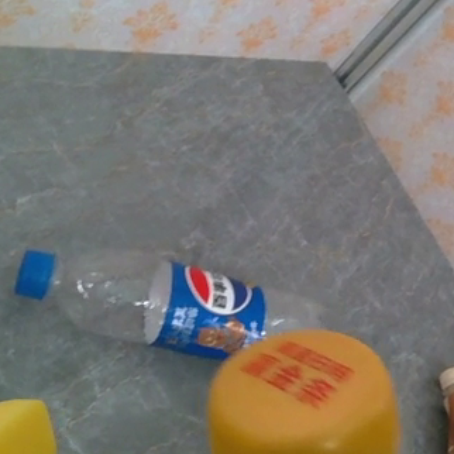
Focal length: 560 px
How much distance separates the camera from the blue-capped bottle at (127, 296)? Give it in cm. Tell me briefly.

The blue-capped bottle at (127, 296) lies at roughly 37.1 centimetres from the camera.

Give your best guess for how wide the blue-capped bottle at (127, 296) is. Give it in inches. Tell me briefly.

The span of the blue-capped bottle at (127, 296) from edge to edge is 2.3 inches.

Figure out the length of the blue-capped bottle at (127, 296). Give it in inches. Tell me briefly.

Judging from the image, the blue-capped bottle at (127, 296) is about 7.9 inches long.

